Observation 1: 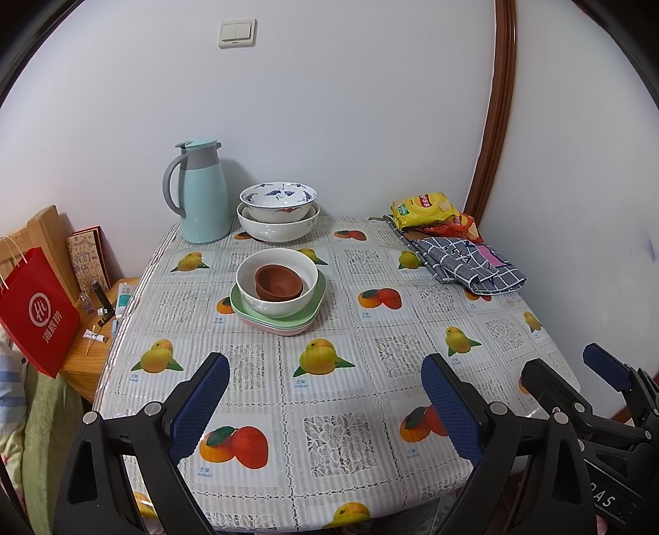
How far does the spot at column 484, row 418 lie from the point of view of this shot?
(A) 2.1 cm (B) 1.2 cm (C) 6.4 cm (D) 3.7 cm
C

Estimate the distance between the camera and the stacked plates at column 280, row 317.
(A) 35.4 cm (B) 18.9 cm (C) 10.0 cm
A

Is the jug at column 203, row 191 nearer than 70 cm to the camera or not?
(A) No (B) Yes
B

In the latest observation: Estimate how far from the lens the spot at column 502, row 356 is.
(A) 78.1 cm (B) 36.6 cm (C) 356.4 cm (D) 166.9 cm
B

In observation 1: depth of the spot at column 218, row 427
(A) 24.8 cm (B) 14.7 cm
A

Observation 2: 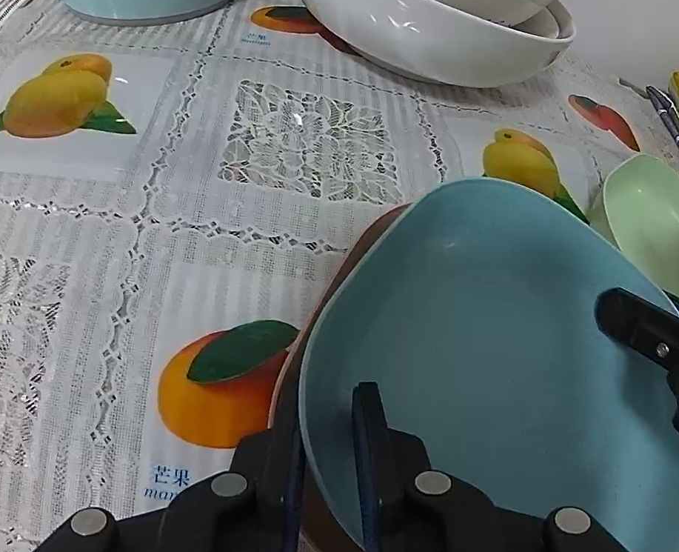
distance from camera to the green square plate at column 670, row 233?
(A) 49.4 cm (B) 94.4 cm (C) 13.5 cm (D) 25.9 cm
D

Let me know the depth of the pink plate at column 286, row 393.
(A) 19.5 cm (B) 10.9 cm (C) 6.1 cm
B

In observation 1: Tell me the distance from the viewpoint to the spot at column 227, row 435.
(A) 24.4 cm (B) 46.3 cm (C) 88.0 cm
A

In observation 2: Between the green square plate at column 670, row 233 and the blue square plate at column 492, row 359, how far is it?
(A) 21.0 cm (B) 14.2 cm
A

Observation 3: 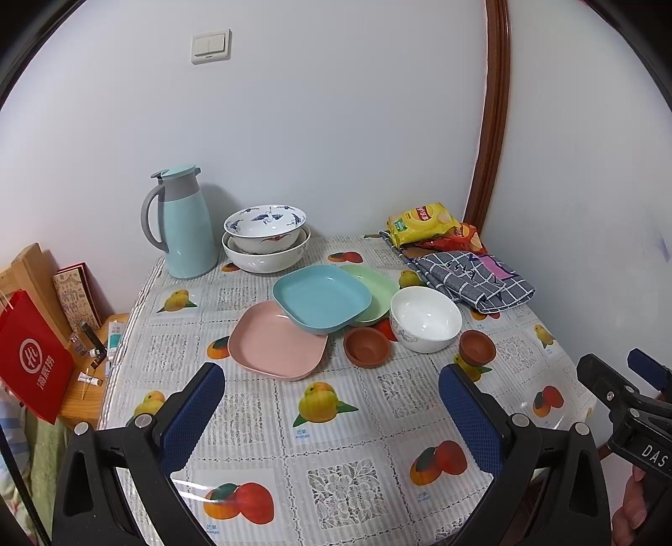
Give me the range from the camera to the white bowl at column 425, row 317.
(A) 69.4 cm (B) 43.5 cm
B

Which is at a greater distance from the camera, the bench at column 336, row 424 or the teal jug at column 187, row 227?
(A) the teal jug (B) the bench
A

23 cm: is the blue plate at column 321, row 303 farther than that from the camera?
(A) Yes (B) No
A

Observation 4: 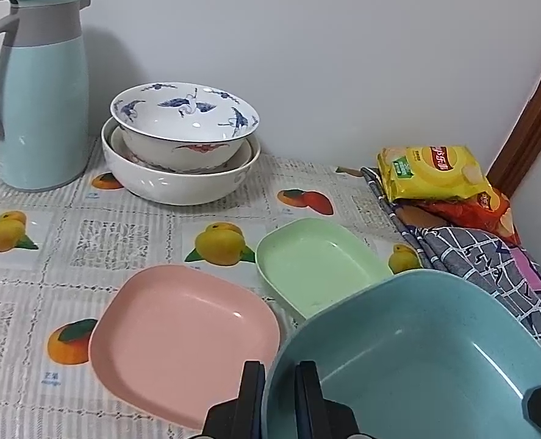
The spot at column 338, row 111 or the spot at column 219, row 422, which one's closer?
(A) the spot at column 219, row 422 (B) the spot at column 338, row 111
A

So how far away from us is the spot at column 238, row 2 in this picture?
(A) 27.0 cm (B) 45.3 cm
B

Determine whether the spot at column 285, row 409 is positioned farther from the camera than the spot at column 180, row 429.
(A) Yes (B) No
B

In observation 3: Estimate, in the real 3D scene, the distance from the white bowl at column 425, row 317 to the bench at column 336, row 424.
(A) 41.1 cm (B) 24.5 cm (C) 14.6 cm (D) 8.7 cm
B

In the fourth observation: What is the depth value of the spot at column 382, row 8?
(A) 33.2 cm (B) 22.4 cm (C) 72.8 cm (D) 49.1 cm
D

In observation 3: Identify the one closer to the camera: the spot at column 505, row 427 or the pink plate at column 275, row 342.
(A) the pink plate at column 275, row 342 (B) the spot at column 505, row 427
B

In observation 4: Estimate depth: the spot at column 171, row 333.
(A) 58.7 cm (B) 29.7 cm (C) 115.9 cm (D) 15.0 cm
B

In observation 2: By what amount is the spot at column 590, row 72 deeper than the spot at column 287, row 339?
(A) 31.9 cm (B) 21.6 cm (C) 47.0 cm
B

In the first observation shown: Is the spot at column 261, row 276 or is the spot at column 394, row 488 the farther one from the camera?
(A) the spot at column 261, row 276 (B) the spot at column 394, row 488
A

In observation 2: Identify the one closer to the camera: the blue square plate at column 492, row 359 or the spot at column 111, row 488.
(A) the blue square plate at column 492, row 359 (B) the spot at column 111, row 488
B

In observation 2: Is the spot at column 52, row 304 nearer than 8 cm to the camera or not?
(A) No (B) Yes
A

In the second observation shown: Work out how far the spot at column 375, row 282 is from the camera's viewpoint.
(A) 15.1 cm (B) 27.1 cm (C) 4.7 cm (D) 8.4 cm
A

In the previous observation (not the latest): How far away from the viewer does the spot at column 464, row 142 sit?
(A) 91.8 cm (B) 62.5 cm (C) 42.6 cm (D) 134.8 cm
B

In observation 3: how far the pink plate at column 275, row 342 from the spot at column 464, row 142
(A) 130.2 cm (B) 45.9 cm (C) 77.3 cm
C

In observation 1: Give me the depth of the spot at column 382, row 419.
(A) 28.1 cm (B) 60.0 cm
A

